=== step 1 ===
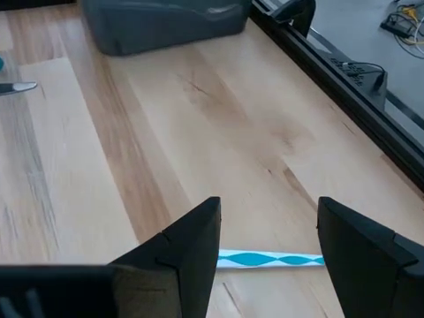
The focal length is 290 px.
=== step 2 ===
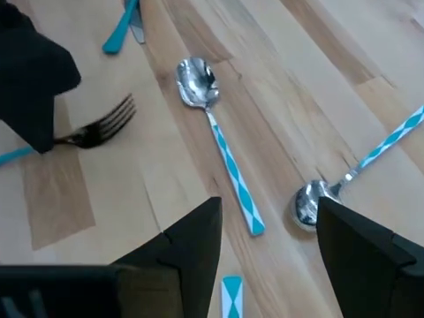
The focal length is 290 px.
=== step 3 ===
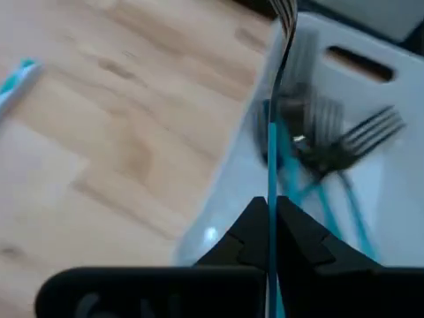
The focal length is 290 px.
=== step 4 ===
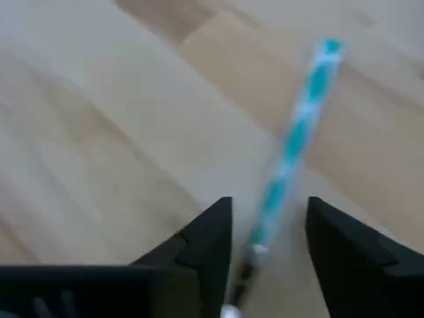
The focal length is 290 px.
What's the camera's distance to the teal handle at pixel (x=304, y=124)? roughly 12.4 cm
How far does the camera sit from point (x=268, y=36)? roughly 14.1 cm
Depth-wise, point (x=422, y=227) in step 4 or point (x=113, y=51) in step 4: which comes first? point (x=422, y=227) in step 4
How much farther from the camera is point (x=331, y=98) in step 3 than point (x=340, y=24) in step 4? 8.7 cm
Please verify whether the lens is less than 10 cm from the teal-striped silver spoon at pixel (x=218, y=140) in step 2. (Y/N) N
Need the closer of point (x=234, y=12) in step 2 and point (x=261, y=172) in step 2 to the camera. point (x=261, y=172) in step 2
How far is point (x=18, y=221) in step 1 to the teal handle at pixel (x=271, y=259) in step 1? roughly 17.1 cm
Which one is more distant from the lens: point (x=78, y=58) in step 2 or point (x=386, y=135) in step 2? point (x=78, y=58) in step 2
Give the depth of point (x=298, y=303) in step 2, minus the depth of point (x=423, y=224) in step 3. 2.7 cm
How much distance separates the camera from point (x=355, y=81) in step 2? roughly 27.5 cm
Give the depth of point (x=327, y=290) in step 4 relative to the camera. roughly 8.2 cm
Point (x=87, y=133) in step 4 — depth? roughly 12.8 cm
